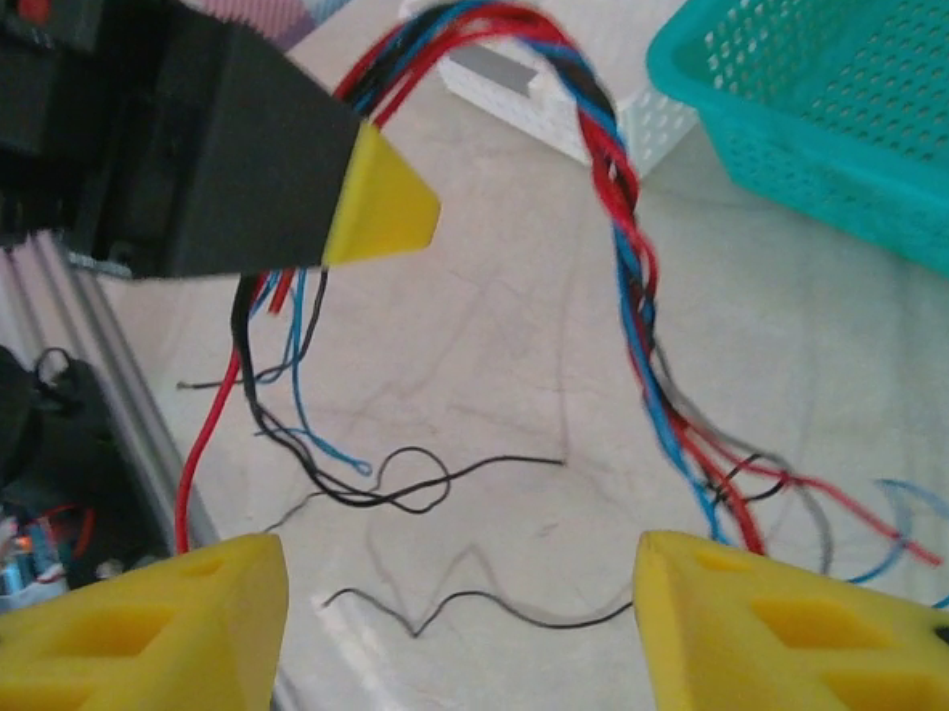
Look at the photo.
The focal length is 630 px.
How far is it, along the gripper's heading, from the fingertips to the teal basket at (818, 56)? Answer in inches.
Around 14.5in forward.
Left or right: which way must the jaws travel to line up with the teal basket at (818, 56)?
I'm going with right.
